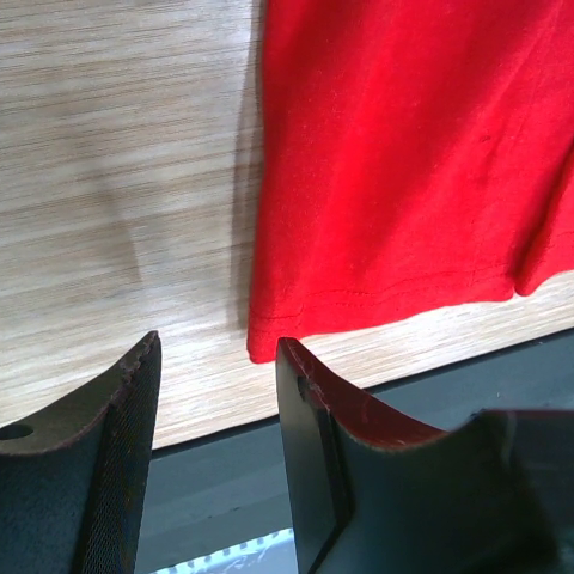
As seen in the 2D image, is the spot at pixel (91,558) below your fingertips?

yes

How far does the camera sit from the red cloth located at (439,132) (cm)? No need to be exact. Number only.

15

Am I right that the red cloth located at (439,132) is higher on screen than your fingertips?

yes

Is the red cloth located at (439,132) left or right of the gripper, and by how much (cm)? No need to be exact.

right by 7

